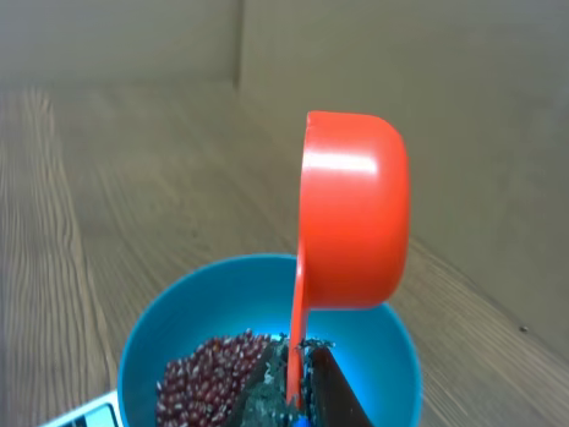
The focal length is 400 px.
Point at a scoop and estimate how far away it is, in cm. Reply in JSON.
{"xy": [355, 187], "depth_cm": 10.2}
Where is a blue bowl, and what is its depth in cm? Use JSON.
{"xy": [230, 297], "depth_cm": 29.7}
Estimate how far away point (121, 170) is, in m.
0.563
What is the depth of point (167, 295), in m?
0.255
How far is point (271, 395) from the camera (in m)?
0.066
